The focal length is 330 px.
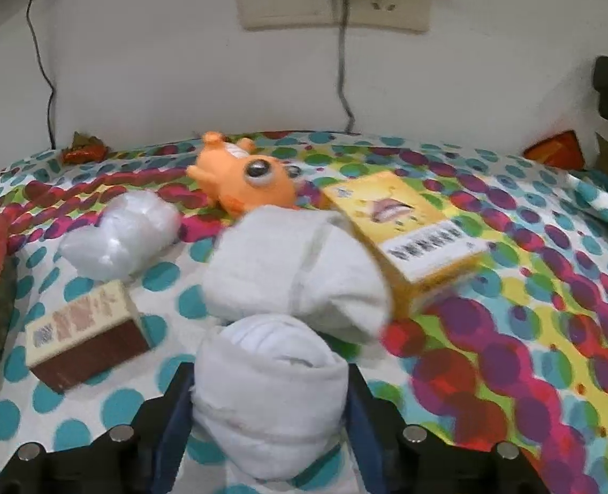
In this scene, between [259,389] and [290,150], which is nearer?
[259,389]

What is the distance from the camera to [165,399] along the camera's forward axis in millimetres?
84

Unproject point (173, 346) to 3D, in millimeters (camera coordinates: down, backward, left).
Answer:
(49, -148, 64)

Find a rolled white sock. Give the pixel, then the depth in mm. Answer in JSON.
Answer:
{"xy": [271, 394], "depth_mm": 87}

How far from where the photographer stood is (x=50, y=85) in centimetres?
28.5

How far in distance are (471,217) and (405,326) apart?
0.115 m

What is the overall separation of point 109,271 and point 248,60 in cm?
23.7

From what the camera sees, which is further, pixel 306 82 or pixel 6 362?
pixel 306 82

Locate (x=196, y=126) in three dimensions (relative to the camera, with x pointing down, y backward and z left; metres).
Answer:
(-0.137, -0.334, 0.115)

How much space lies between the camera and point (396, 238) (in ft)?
0.515

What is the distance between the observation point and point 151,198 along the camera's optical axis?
187 mm

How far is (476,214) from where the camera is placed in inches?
8.78

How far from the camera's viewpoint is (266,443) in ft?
0.279

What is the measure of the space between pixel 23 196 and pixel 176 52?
0.764ft

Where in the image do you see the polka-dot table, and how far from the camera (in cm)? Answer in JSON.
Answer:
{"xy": [514, 394], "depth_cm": 12.1}

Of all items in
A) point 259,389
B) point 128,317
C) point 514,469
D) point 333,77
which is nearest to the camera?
point 514,469

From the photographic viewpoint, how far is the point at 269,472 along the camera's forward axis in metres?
0.085

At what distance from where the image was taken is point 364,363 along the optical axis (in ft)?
0.460
